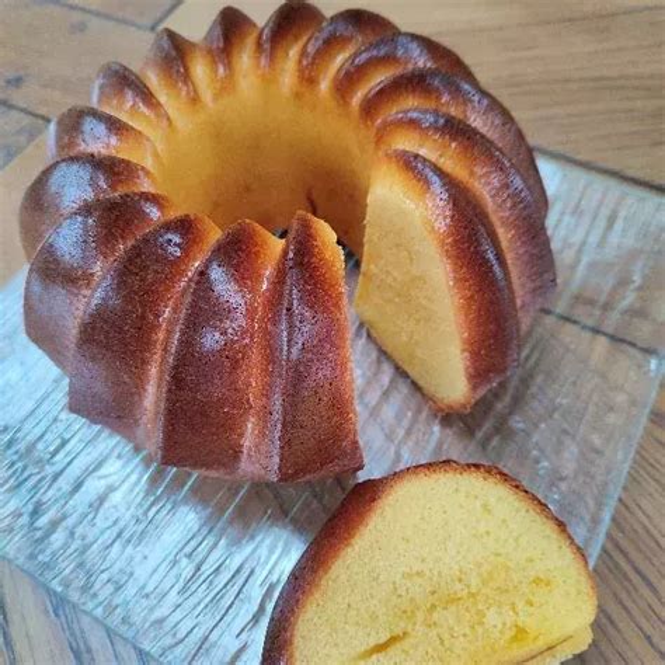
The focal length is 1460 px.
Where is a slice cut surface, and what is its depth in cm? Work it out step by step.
Location: (434, 282)
Opposite edges: (394, 150), (470, 403)
Size in the image = sqrt((470 - 394)^2 + (403 - 150)^2) = 264 px
True size ≈ 9.0 cm
Depth = focal length * true size / size in the image = 1460 * 9.0 / 264 = 49.8 cm
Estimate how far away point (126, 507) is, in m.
0.51
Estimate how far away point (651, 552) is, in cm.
48.6
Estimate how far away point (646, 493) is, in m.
0.50
